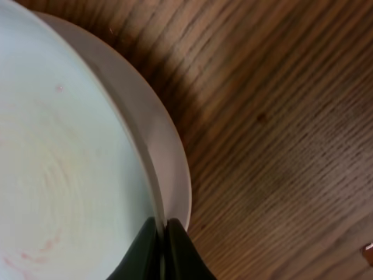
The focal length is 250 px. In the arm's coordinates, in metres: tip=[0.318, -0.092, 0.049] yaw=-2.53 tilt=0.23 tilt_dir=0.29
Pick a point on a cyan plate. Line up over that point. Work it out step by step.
Cyan plate: at (32, 155)
Going straight down, the gripper lands at: (179, 176)
Gap right in the image ≈ -0.080 m
Gap up in the image ≈ 0.008 m
Image right, in the arm's axes = (cos(yaw), sin(yaw)) = (cos(-2.53), sin(-2.53)) = (-0.819, -0.574)
Image up, in the arm's axes = (-sin(yaw), cos(yaw)) = (0.574, -0.819)
Move = gap right × image right + gap up × image up = -0.080 × (-0.819, -0.574) + 0.008 × (0.574, -0.819) = (0.070, 0.039) m
New position = tip + move = (0.318, -0.092) + (0.070, 0.039) = (0.388, -0.053) m
Distance to move = √(0.070² + 0.039²) = 0.080 m
Lined up before the move (within 0.02 m)? 0.080 ≥ 0.02, so no
